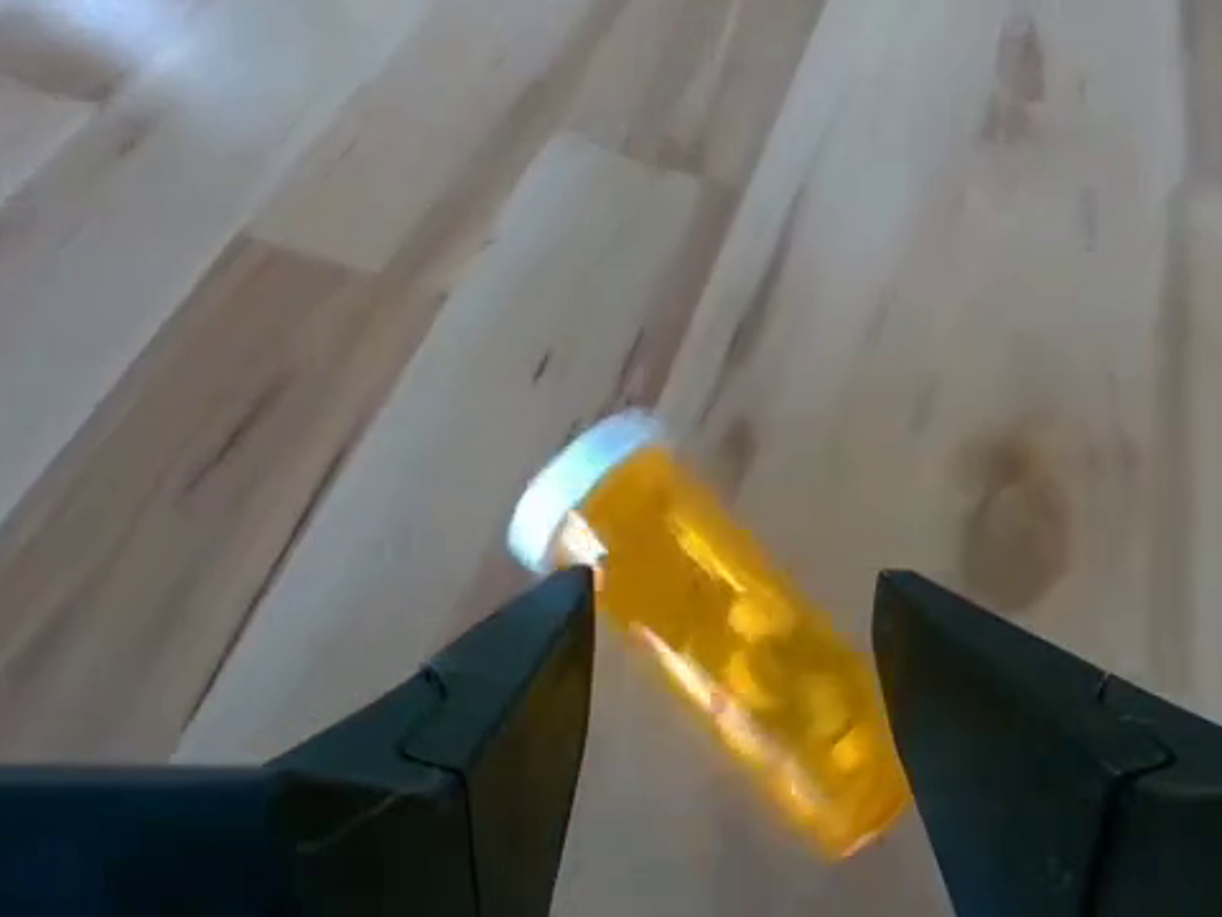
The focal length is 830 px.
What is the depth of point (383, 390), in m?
0.146
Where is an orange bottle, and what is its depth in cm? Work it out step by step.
Pixel: (734, 650)
Edge pixels: (556, 453), (884, 832)
Apparent size = √((884 − 556)² + (832 − 453)²) = 501 px
Physical size ≈ 6.6 cm
Depth = focal length × physical size / apparent size = 830 × 6.6 / 501 = 10.9 cm
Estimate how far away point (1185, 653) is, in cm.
13.4
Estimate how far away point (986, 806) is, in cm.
7.7
